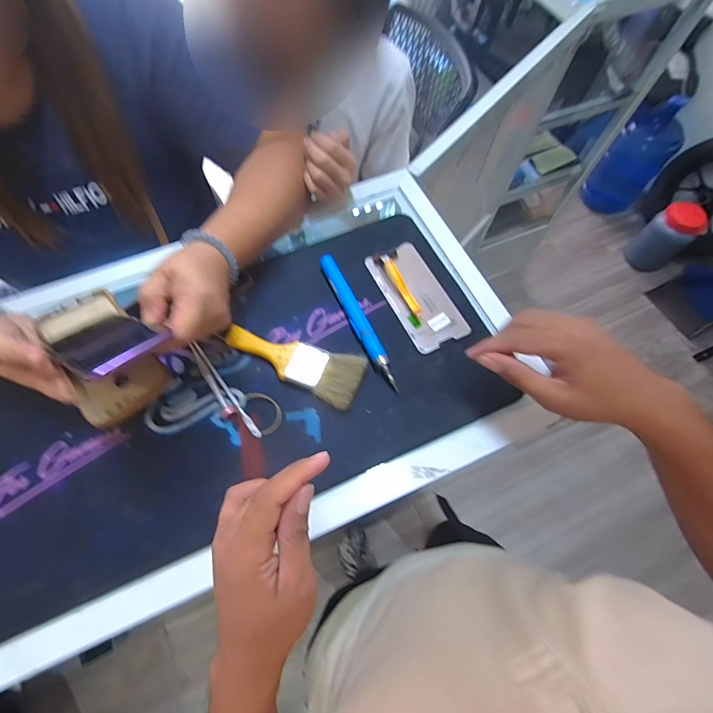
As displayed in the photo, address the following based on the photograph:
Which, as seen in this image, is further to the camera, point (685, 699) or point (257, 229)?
point (257, 229)

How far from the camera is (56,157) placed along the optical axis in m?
0.43

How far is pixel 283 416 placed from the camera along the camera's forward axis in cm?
41.4

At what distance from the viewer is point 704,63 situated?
1.50 meters

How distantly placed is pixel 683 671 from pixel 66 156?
685mm

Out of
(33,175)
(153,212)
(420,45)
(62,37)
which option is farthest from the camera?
(420,45)

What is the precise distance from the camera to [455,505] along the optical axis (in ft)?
4.82

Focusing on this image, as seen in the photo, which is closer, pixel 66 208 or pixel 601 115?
pixel 66 208

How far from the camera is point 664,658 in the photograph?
0.20 meters

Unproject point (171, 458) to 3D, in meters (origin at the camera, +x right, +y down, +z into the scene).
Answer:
(-0.197, 0.108, 0.393)

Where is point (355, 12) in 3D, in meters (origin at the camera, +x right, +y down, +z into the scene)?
(-0.003, -0.391, 0.440)

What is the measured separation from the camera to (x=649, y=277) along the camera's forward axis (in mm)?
1788

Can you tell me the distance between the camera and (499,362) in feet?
1.15

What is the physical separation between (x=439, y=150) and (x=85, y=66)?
17.66 inches

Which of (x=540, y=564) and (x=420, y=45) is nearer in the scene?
(x=420, y=45)

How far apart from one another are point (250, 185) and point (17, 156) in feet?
0.89

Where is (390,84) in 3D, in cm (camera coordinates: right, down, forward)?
(4.3, -36.6, 52.0)

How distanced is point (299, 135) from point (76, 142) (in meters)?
0.26

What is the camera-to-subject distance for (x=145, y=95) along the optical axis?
17.15 inches

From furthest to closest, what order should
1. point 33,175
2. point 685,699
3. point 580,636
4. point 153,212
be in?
point 153,212 > point 33,175 > point 580,636 > point 685,699

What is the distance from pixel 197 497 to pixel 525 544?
1388mm

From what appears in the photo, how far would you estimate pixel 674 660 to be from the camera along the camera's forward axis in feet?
0.65

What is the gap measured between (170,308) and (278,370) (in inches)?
5.14
